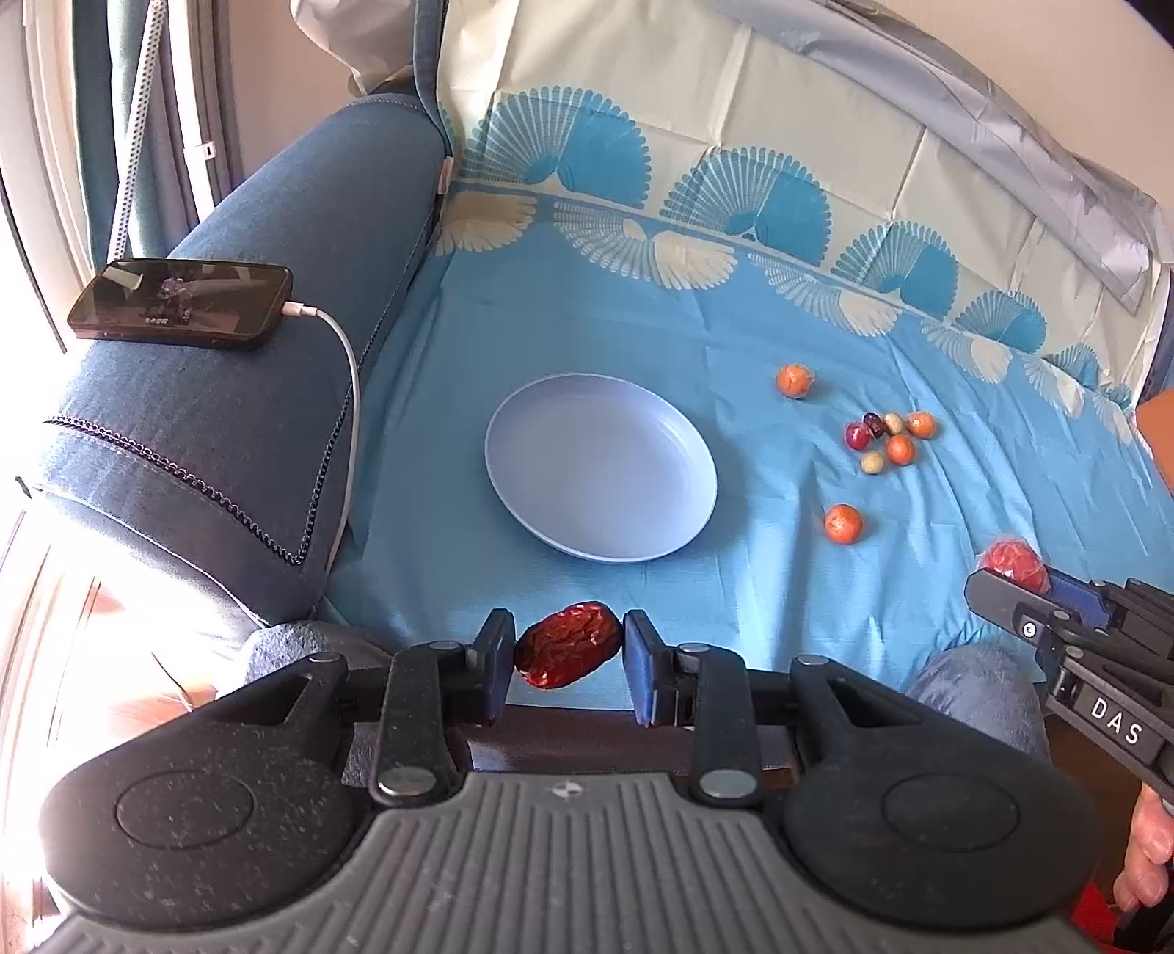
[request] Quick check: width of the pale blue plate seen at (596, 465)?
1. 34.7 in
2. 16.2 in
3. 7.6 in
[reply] 3
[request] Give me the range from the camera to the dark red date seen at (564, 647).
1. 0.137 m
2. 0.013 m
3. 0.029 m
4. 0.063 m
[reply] 1
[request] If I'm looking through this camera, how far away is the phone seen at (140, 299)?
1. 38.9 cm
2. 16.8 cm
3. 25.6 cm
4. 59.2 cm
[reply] 3
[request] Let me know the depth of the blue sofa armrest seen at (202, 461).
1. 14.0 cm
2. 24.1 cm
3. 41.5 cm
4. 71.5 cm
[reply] 2
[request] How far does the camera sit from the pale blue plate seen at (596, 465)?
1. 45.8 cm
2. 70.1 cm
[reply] 1
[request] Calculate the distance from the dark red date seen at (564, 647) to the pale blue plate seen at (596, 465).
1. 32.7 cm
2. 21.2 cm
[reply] 1
